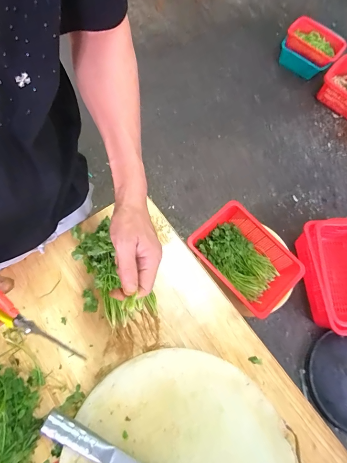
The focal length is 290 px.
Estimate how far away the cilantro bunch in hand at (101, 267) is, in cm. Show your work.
Edge pixels: (77, 225), (146, 350)
True size ≈ 27.4 cm
Size in pixels = √((146 - 77)² + (350 - 225)²) = 143 px
Depth = focal length × true size / size in pixels = 290 × 27.4 / 143 = 55.6 cm
